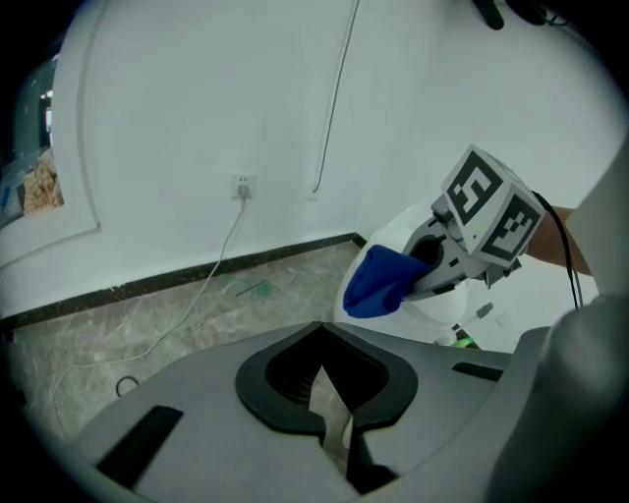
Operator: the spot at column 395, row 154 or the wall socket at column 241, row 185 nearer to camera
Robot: The nearer one is the wall socket at column 241, row 185.
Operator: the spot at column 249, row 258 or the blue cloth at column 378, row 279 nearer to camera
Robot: The nearer one is the blue cloth at column 378, row 279.
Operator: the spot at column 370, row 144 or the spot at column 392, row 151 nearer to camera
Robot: The nearer one is the spot at column 370, row 144.
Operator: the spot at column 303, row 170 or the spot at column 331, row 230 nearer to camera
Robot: The nearer one is the spot at column 303, row 170.
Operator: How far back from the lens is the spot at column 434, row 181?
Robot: About 728 millimeters from the camera.
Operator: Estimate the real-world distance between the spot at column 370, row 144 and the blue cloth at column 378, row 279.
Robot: The distance is about 869 millimeters.
